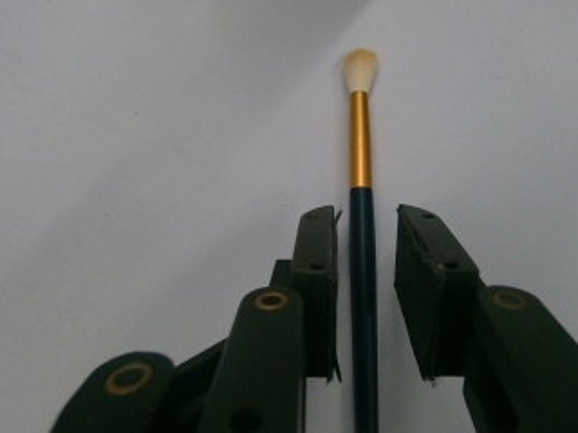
Input: the surface at <347, 307> or the surface at <20, 332> nearer to camera
Output: The surface at <347, 307>
Input: Is the camera closer to the surface at <477, 44> than to the surface at <445, 300>? Yes or no?
Output: No
Input: Find the distance between the surface at <349, 327> and the camera. I need it in centimetres. Roughly is fine. Write numbers in words.
Output: Twelve centimetres
Input: Let me know the depth of the surface at <571, 224>. I need it in centimetres. Roughly is fine. Write numbers in words.
Output: Twelve centimetres
